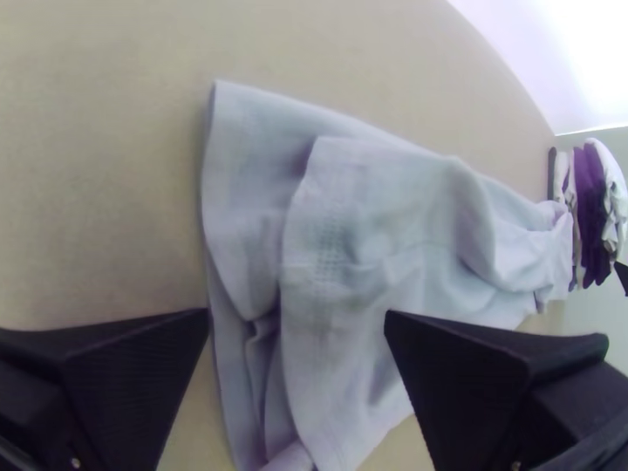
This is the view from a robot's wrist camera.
Q: How much is the distance from the point at (402, 124) to the point at (354, 243) in inches?
A: 5.0 in
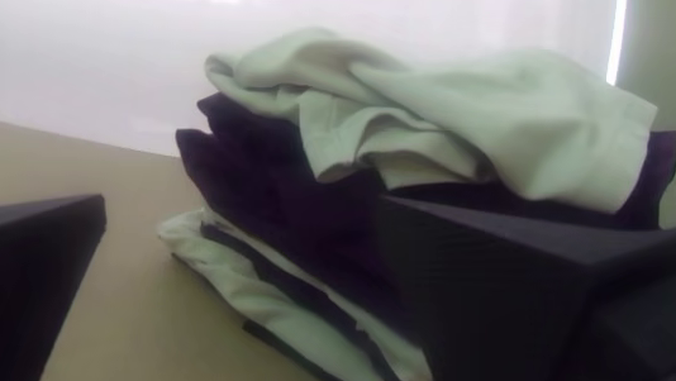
Q: How much is the distance from the point at (519, 165) to the point at (225, 314) in inches?
A: 8.6 in
